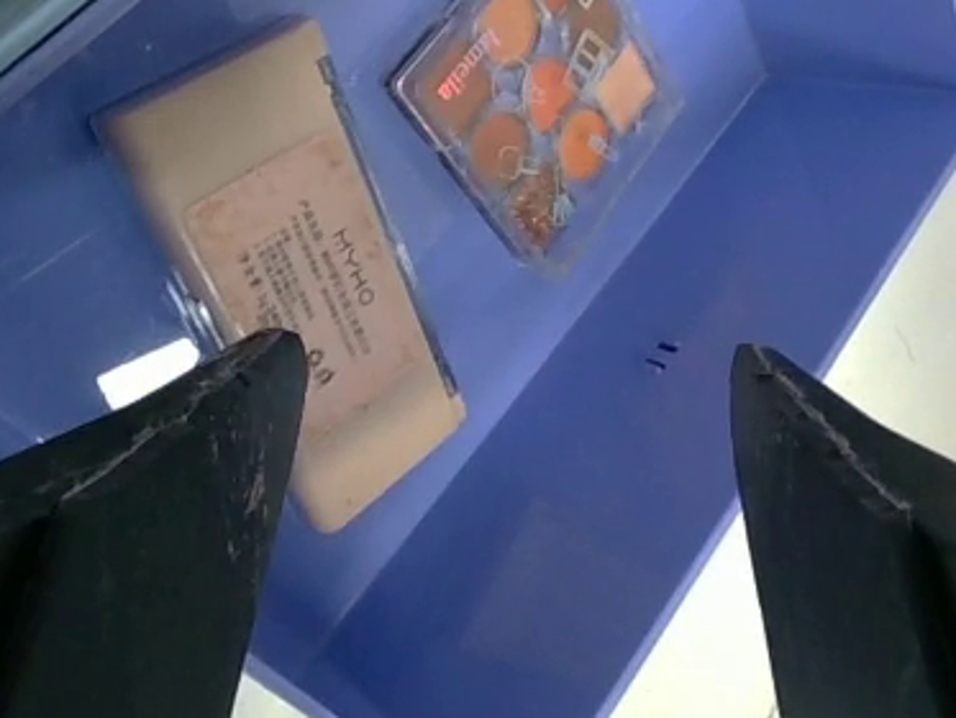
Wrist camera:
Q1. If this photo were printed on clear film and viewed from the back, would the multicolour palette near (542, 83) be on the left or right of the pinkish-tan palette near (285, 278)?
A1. left

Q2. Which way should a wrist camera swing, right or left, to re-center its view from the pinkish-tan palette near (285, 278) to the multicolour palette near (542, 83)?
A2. right

